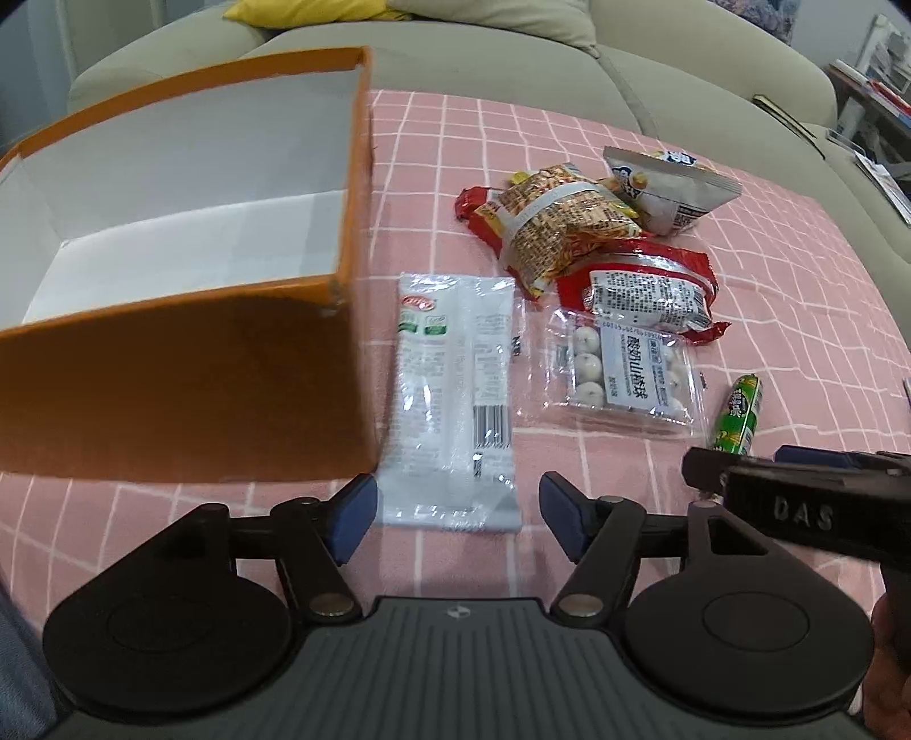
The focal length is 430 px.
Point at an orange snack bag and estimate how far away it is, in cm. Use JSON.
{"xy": [558, 222], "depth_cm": 21.8}
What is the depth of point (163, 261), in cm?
23.1
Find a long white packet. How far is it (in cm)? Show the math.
Location: (449, 392)
Edge pixels: (392, 402), (509, 402)
Size in pixels = 509 - 392 = 117 px
True size ≈ 5.3 cm
Depth = focal length * true size / size in pixels = 430 * 5.3 / 117 = 19.5 cm
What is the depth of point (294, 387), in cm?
11.2
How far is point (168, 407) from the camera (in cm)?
10.9
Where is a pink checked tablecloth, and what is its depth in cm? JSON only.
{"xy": [768, 273], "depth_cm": 30.4}
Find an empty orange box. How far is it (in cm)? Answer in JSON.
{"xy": [188, 364], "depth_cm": 9.4}
